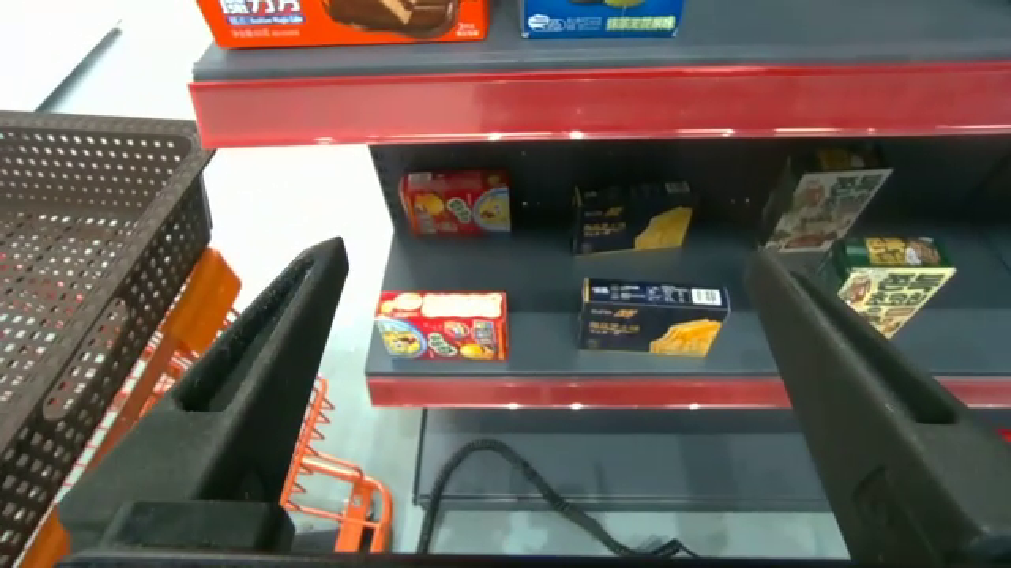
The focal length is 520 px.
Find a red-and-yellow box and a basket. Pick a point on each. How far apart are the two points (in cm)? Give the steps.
Red-and-yellow box: at (433, 324), depth ~ 60.1 cm
Basket: at (103, 204), depth ~ 42.8 cm
Offset in the image plane ~ 27.4 cm
Depth offset = 60.1 - 42.8 = 17.3 cm
Total distance = sqrt(offset in the image plane**2 + depth offset**2) = sqrt(27.4**2 + 17.3**2) = 32.4 cm
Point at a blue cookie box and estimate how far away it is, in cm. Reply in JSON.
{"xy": [566, 24], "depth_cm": 30.6}
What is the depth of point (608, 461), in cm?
95.9
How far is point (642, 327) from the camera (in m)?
0.617
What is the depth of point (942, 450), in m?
0.072
